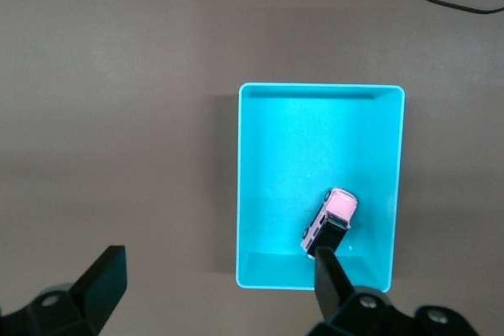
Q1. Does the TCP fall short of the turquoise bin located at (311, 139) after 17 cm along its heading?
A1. Yes.

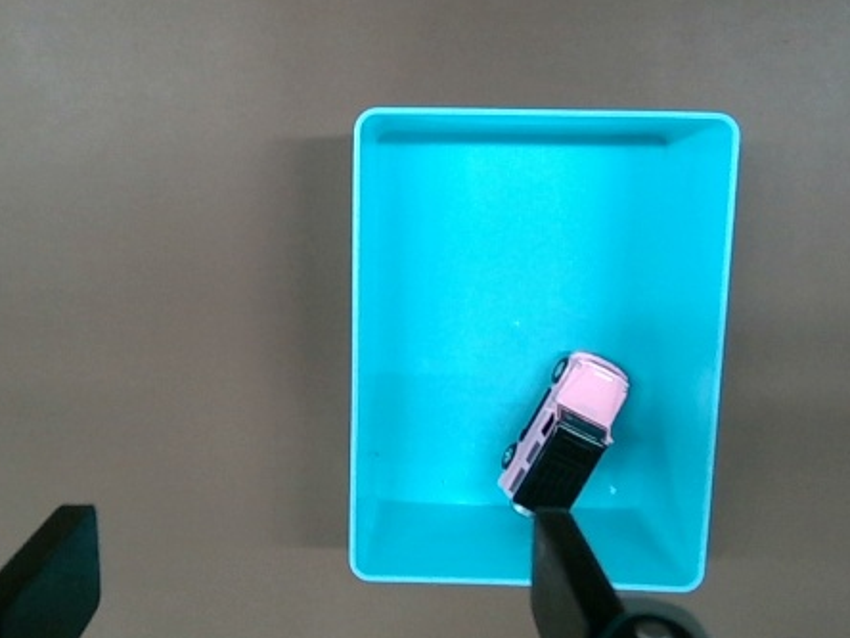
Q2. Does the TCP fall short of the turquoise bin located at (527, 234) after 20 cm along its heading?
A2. Yes.

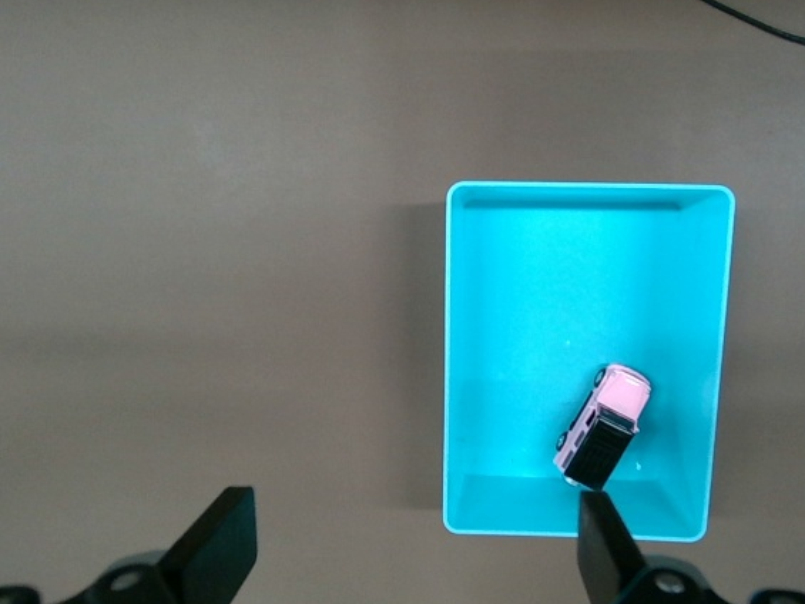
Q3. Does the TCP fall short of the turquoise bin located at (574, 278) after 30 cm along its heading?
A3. Yes.

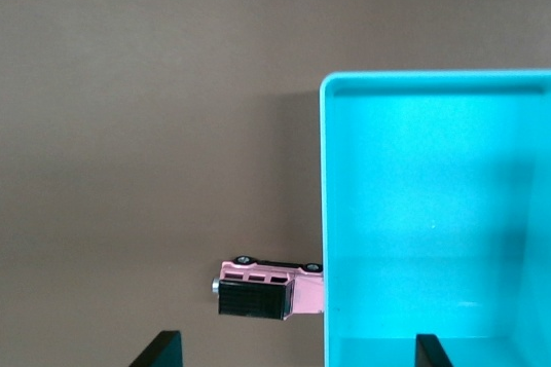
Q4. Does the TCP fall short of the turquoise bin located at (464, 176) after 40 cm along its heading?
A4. No.

